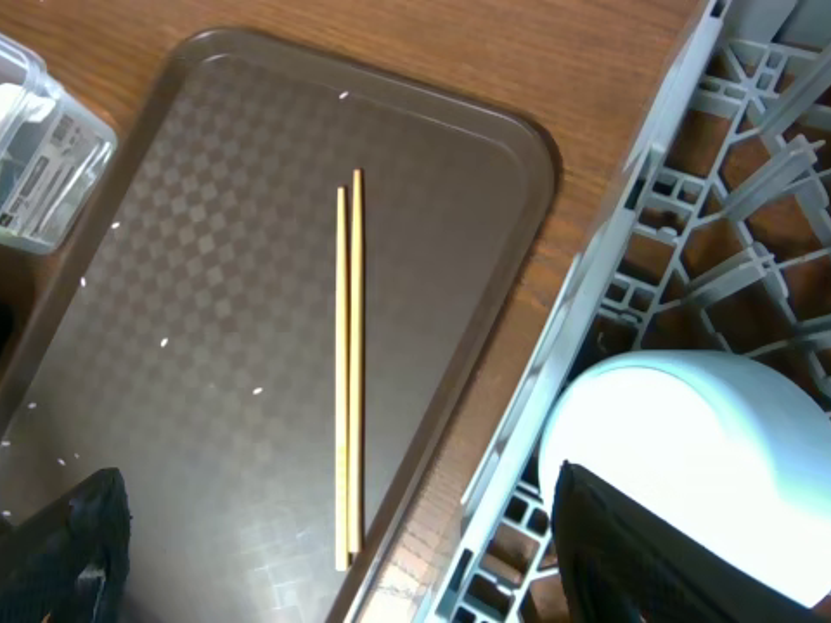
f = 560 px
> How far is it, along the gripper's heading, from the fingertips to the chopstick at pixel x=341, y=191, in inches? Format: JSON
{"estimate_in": 12.0}
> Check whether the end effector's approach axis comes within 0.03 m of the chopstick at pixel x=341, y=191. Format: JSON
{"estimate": true}
